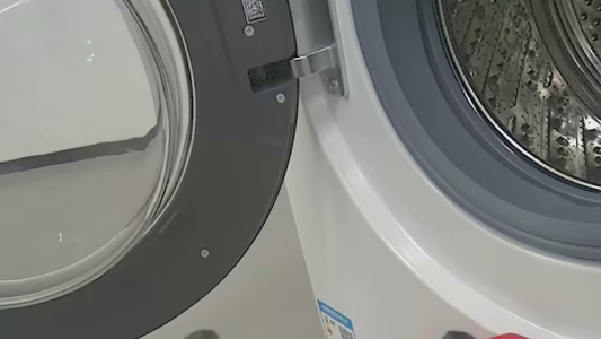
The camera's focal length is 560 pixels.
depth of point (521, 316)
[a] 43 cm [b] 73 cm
[a] 43 cm
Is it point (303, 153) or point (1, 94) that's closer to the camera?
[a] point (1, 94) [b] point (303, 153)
[a] point (1, 94)
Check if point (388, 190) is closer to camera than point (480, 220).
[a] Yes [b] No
[b] No
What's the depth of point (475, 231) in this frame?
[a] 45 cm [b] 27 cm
[a] 45 cm
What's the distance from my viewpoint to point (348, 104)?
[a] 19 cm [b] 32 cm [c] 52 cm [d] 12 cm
[c] 52 cm
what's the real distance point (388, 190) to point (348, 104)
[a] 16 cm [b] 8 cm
[b] 8 cm
